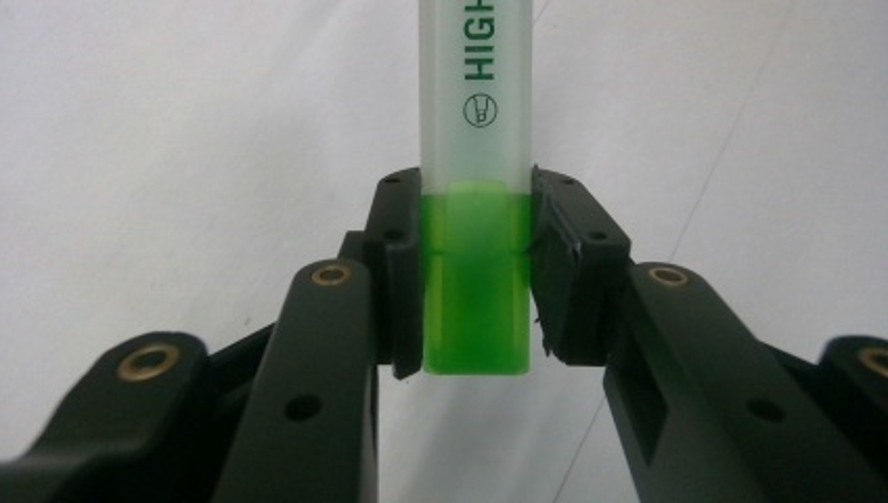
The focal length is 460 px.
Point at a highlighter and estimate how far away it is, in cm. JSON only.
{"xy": [476, 198], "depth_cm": 9.0}
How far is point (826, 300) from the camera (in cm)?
16.0
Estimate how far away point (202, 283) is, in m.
0.17
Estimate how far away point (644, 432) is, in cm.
7.2
